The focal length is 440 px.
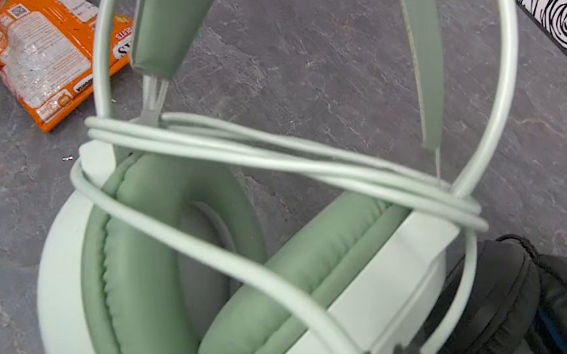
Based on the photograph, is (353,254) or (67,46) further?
(67,46)

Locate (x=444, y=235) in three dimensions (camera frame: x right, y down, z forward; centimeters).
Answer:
(5.0, 1.7, 13.3)

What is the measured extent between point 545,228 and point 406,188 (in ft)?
1.22

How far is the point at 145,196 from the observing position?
0.577 ft

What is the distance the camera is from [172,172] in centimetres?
18.7

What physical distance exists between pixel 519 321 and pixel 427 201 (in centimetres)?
20.3

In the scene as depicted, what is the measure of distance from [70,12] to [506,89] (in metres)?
0.41

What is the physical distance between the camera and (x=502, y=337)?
0.925ft

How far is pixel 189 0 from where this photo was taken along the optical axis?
19.5 centimetres

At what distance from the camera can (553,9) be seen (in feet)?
1.94

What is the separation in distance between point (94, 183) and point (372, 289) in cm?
11.0

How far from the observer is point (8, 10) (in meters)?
0.42

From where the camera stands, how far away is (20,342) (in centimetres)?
35.4

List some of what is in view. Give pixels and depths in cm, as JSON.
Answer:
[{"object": "mint-green headphones", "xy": [145, 274], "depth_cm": 16.8}, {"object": "black headphones", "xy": [547, 328], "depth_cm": 32.4}]

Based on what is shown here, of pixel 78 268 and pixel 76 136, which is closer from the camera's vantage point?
pixel 78 268

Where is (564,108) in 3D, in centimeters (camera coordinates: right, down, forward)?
(36.0, -8.0, 50.3)

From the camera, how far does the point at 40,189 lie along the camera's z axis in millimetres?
405
